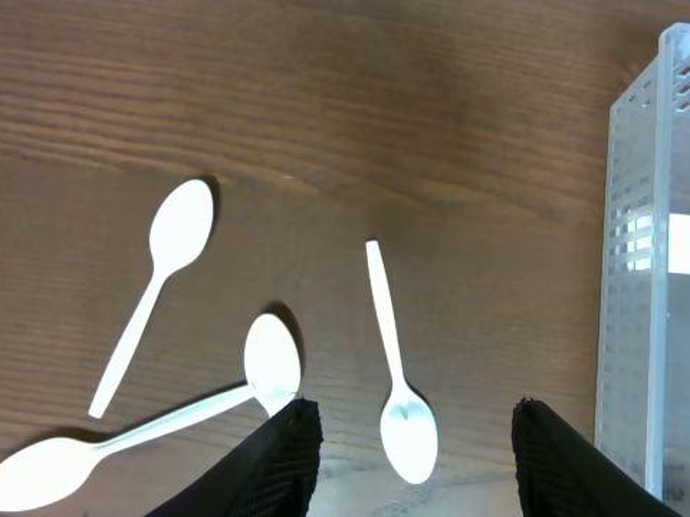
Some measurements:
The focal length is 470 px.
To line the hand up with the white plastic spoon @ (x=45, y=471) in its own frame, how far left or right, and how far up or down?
Left 23.4 centimetres, then down 18.0 centimetres.
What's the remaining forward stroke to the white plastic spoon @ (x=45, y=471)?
13.4 centimetres.
